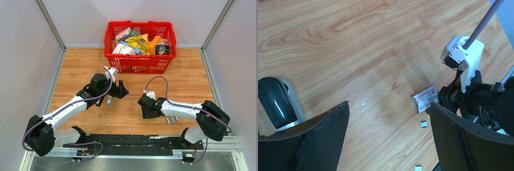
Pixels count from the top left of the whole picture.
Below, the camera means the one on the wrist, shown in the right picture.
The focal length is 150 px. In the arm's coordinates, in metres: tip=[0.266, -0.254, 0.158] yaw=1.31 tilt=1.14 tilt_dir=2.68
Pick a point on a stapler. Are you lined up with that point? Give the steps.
Stapler: pixel (276, 101)
Spot straight below the gripper: (355, 111)
Gap right in the picture ≈ -0.111 m
Gap up in the picture ≈ 0.005 m
Picture right, in the arm's axes = (cos(yaw), sin(yaw)) = (cos(1.31), sin(1.31)) = (0.258, 0.966)
Picture up, in the arm's axes = (-sin(yaw), cos(yaw)) = (-0.966, 0.258)
Move = gap right · picture right + gap up · picture up = -0.111 · (0.258, 0.966) + 0.005 · (-0.966, 0.258) = (-0.033, -0.106) m
New position = tip + move = (0.266, -0.254) + (-0.033, -0.106) = (0.233, -0.360) m
Length of the move = √((-0.033)² + (-0.106)²) = 0.111 m
Lined up (within 0.02 m)? 0.111 ≥ 0.02, so no
